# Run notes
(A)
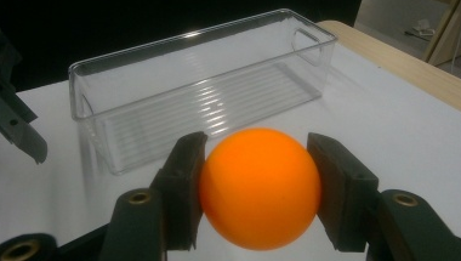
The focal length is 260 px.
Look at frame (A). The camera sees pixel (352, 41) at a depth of 0.450 m.
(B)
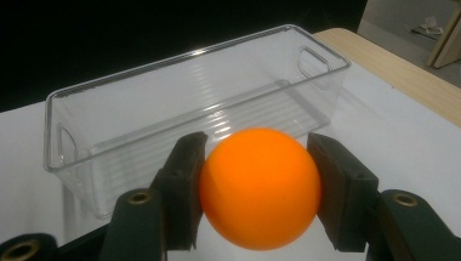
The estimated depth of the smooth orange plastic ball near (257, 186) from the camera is 0.065 m.
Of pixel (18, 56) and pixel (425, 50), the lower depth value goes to pixel (18, 56).
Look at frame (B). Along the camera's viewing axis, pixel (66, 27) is 0.800 m out.
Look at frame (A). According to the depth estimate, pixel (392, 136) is 0.268 m from the camera.
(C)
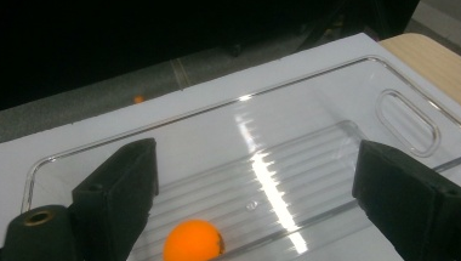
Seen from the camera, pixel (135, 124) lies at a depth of 0.280 m.
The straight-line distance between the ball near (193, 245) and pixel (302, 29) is 1.617 m.
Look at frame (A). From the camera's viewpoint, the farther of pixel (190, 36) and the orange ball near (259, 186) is pixel (190, 36).
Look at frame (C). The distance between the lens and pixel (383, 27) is 1.183 m.
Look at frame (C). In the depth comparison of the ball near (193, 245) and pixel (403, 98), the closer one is the ball near (193, 245).
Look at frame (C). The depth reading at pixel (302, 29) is 1.561 m.
